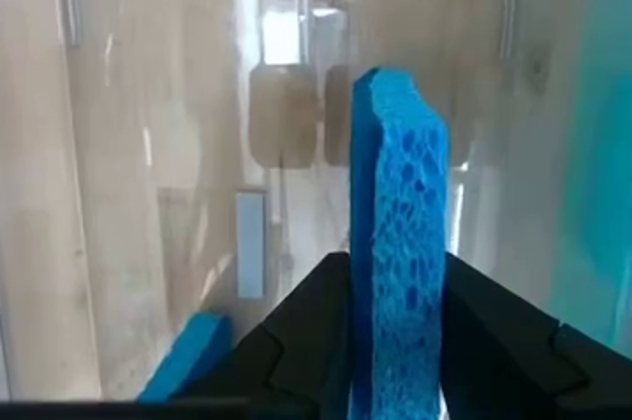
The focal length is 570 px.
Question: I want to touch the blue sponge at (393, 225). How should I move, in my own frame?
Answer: left: 0.4 centimeters; up: 2.1 centimeters; back: 1.9 centimeters

